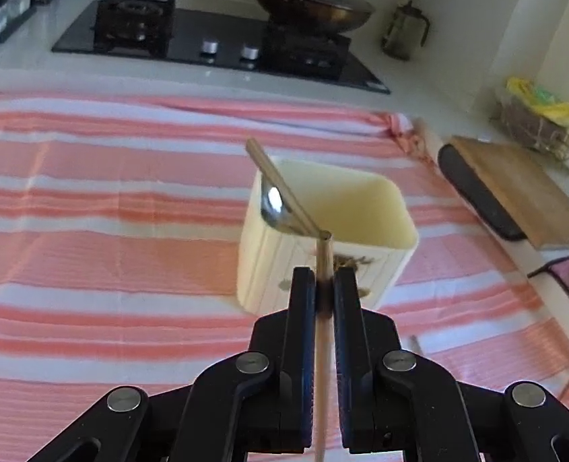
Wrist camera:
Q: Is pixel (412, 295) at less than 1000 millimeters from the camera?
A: yes
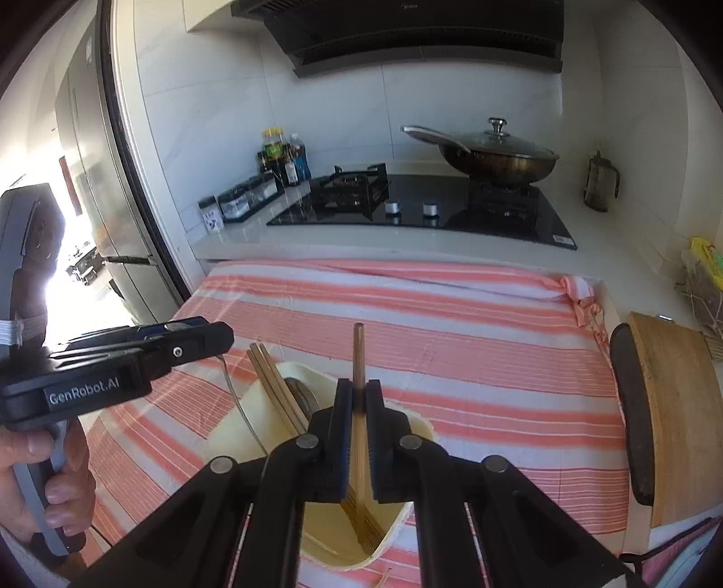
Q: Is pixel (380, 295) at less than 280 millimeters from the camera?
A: no
